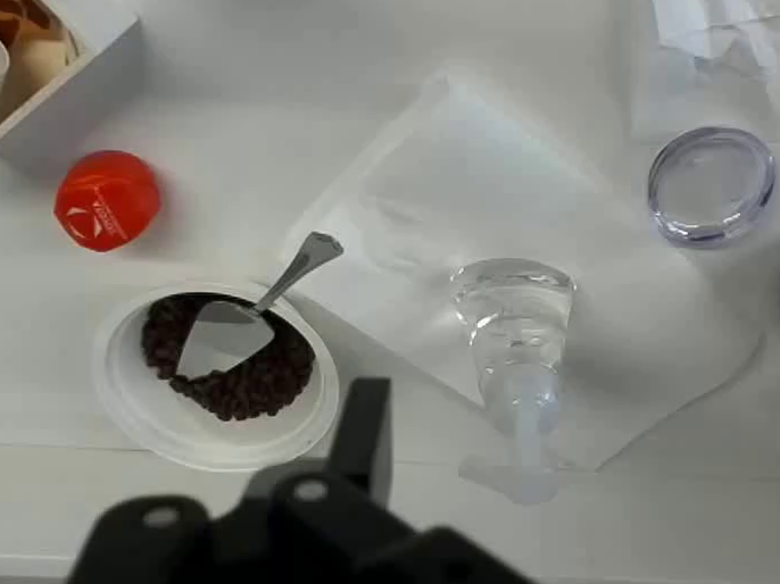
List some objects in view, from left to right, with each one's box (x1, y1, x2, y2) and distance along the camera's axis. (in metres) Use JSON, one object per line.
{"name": "red coffee capsule", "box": [55, 151, 160, 251], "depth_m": 0.468}
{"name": "white bowl", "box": [92, 281, 340, 472], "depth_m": 0.563}
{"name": "small metal spatula", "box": [177, 232, 343, 377], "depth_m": 0.558}
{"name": "white paper napkin", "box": [284, 72, 760, 468], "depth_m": 0.505}
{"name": "clear round lid", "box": [648, 127, 775, 248], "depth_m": 0.511}

